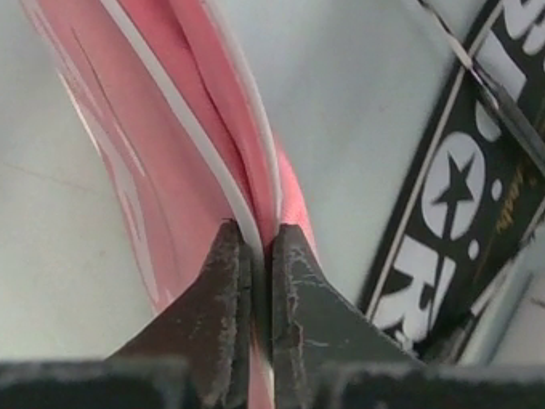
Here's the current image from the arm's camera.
Q1. Which of point (412,331) and point (393,361) is at the front, depth-wise?
A1. point (393,361)

Q2. Which of point (488,90) and point (18,267) is at the front, depth-wise?
A2. point (18,267)

Q3. Which of point (69,177) and point (380,231) is at the front, depth-wise?
A3. point (69,177)

